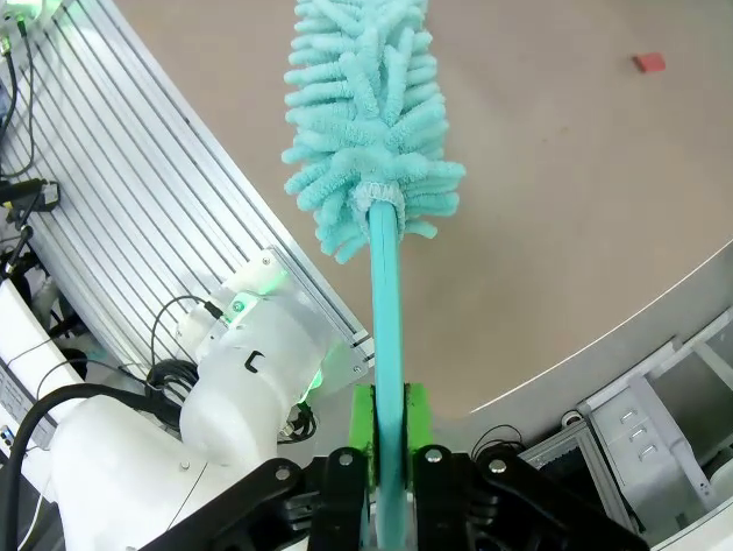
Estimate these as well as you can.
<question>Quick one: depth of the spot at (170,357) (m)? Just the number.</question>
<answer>0.67</answer>
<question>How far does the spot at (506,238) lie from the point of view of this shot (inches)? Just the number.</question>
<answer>16</answer>
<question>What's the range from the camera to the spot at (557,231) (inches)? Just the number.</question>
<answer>15</answer>
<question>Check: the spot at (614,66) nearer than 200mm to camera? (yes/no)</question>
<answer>no</answer>
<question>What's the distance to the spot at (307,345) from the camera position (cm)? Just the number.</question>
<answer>55</answer>
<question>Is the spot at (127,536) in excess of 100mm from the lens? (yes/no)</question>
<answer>yes</answer>
